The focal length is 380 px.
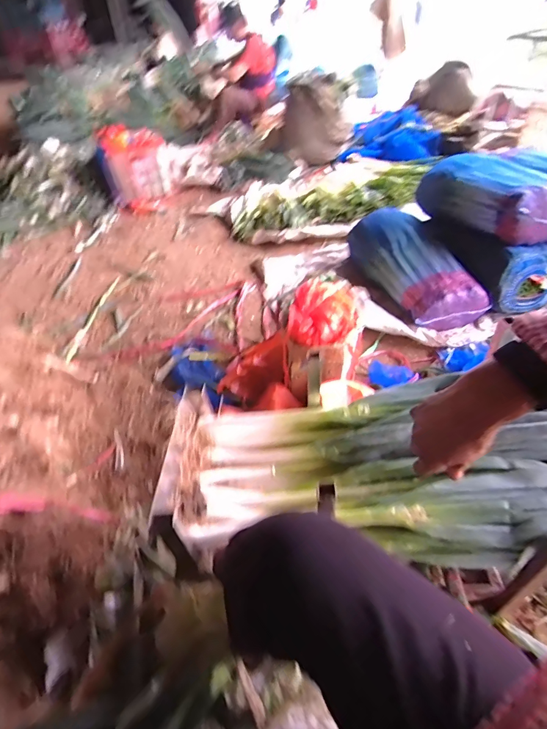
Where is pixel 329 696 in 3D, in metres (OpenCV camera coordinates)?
(0.061, 0.362, 0.419)

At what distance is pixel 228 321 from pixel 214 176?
1.545m

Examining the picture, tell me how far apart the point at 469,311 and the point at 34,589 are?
4.885 ft

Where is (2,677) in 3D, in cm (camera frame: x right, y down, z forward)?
(-46.2, 53.3, 65.4)

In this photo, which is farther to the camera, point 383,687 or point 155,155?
point 155,155

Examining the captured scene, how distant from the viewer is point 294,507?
2.266 ft

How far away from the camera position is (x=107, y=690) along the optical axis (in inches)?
25.64

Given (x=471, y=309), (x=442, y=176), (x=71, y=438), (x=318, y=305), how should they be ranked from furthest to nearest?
(x=442, y=176)
(x=471, y=309)
(x=71, y=438)
(x=318, y=305)

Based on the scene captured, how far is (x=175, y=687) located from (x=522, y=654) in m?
0.528

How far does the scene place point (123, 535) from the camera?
0.914 metres

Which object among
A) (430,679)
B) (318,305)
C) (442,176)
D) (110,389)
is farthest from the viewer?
(442,176)

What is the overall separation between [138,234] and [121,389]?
49.28 inches

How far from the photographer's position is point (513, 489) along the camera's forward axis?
61.8cm

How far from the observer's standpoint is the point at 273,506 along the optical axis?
694 mm

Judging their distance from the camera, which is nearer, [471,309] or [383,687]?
[383,687]

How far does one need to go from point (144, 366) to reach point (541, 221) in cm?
151.5

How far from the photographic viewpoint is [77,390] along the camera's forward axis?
4.061 feet

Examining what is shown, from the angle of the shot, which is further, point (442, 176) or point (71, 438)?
point (442, 176)

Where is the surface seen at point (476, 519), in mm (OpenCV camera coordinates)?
(334, 255, 632)

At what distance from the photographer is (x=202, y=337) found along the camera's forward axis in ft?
4.770

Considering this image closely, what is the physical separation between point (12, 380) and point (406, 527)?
1.145 meters

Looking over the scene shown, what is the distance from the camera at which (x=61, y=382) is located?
1.232 metres

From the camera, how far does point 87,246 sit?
2.143 meters
